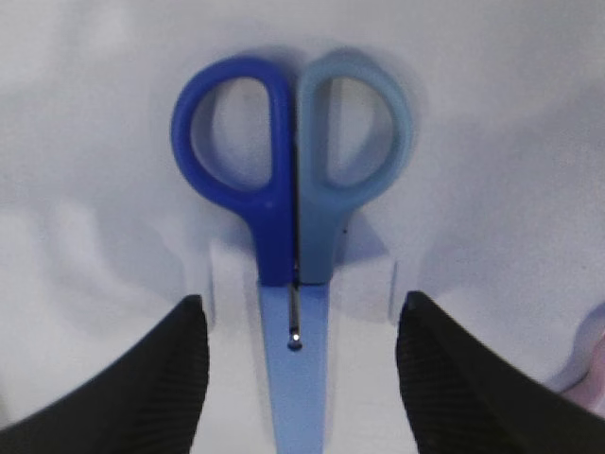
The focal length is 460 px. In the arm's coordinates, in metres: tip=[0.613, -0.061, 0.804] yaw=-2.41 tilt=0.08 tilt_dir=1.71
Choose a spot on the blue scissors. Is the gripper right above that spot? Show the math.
Blue scissors: at (292, 207)
Spot straight below the gripper: (300, 306)
Error right in the picture ≈ -0.002 m
Error up in the picture ≈ 0.029 m
Picture right, in the arm's axes = (cos(yaw), sin(yaw)) = (cos(-2.41), sin(-2.41)) = (-0.744, -0.668)
Picture up, in the arm's axes = (-sin(yaw), cos(yaw)) = (0.668, -0.744)
Move = error right × picture right + error up × picture up = -0.002 × (-0.744, -0.668) + 0.029 × (0.668, -0.744) = (0.021, -0.020) m
Target = tip + move = (0.613, -0.061) + (0.021, -0.020) = (0.634, -0.081) m
Distance to move = √(0.021² + (-0.020)²) = 0.029 m
Lined up (within 0.02 m)? 0.029 ≥ 0.02, so no
